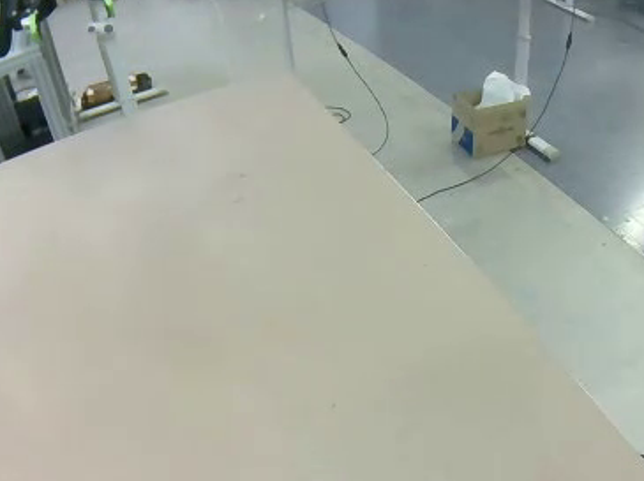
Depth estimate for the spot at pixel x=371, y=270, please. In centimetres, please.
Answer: 68
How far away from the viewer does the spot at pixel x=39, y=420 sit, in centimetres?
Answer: 56
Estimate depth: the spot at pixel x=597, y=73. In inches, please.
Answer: 129
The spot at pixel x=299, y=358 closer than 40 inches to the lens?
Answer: yep
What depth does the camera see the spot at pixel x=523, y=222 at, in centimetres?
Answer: 224
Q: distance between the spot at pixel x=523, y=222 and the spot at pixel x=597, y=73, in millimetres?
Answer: 1599
